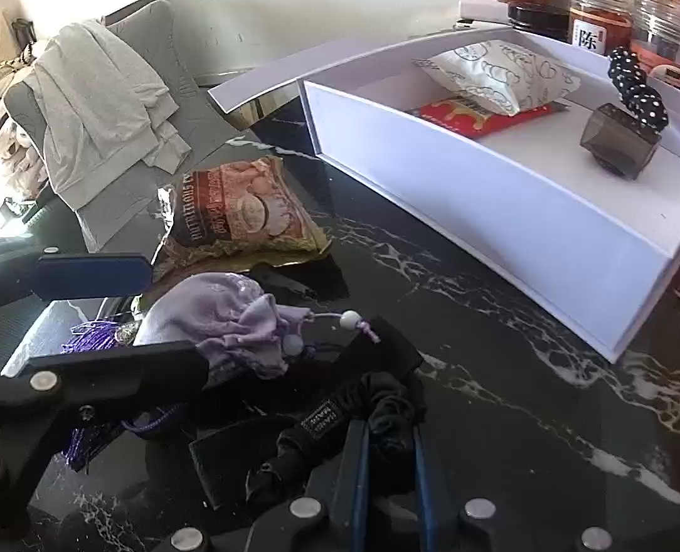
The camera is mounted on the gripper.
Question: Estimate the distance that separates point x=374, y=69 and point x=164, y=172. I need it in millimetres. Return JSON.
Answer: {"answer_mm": 713}

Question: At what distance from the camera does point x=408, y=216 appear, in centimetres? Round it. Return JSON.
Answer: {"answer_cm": 20}

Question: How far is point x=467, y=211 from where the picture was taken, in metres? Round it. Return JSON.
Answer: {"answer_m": 0.16}

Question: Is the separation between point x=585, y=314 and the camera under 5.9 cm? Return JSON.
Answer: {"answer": false}

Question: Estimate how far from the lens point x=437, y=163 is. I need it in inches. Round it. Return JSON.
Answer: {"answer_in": 6}

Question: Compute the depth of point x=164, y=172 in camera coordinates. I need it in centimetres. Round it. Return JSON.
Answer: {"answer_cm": 81}

